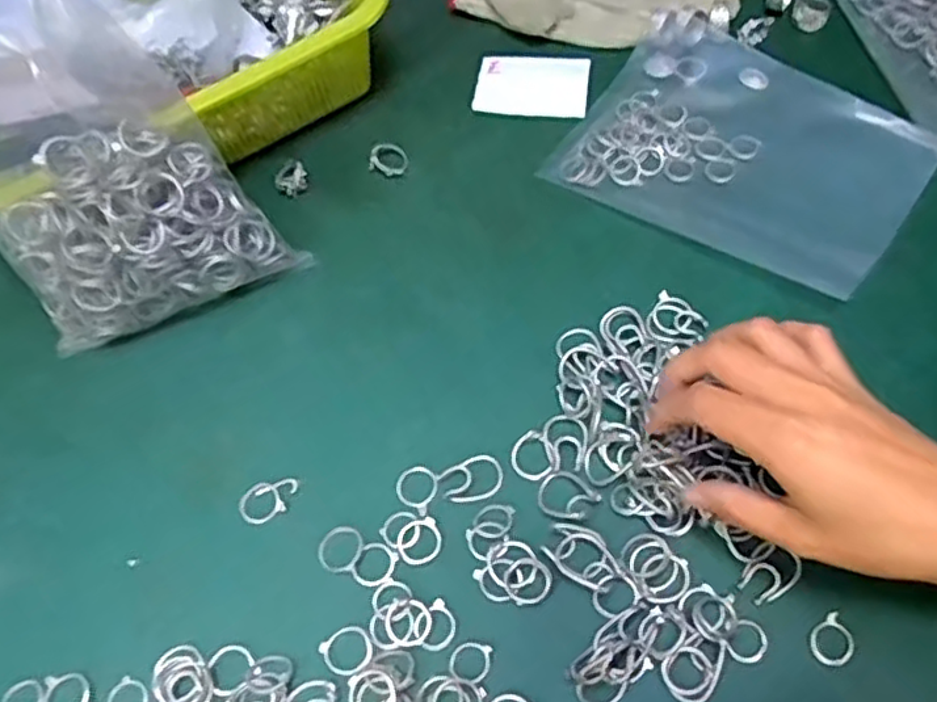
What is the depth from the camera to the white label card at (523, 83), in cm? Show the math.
Edge pixels: (475, 85), (588, 90)
True span parallel to the image plane ≈ 7.4 cm
Span in the image = √((588 − 475)² + (90 − 85)²) = 113 px
Focal length ≈ 780 px
Depth = focal length × true span ÷ span in the image = 780 × 7.4 ÷ 113 = 51.1 cm
